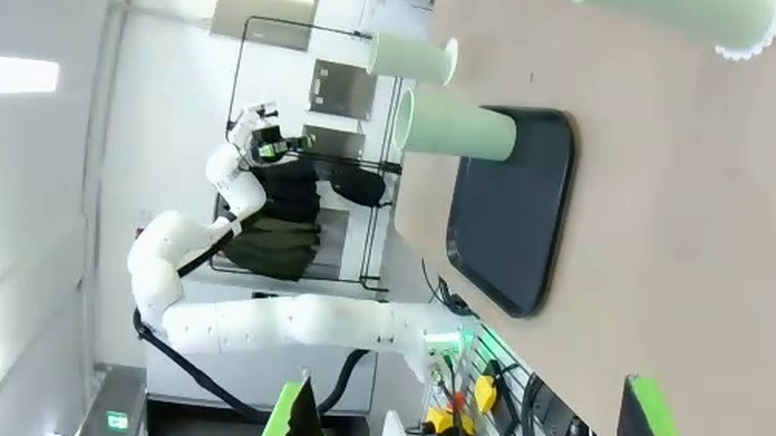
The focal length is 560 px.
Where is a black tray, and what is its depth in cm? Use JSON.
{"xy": [515, 211], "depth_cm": 76.1}
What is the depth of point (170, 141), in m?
4.123
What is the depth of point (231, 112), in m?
4.216
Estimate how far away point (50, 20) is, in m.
2.634
